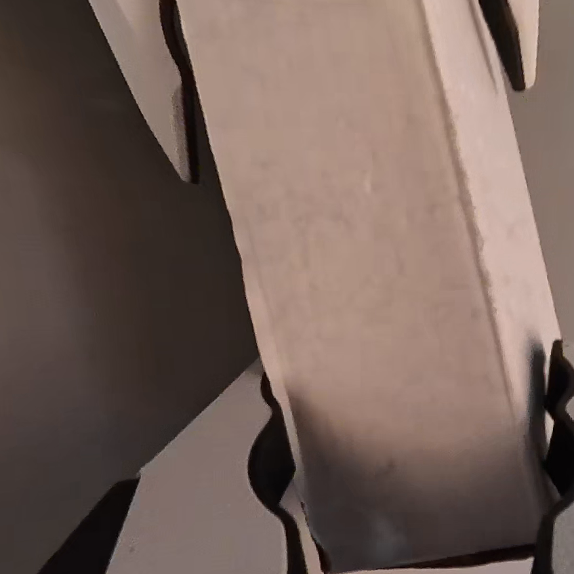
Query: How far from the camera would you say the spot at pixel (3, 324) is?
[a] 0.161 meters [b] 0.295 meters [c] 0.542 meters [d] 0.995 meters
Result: a
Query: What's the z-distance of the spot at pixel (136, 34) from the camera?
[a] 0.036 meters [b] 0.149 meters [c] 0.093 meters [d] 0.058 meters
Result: b
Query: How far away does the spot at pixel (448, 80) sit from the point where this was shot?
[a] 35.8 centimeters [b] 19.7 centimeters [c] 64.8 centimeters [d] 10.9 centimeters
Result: d
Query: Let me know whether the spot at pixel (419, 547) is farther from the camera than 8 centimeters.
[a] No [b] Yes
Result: b
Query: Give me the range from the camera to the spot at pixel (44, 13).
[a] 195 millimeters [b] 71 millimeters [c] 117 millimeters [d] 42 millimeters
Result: a
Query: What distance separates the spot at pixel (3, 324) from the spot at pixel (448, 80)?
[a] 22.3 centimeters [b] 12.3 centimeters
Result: b
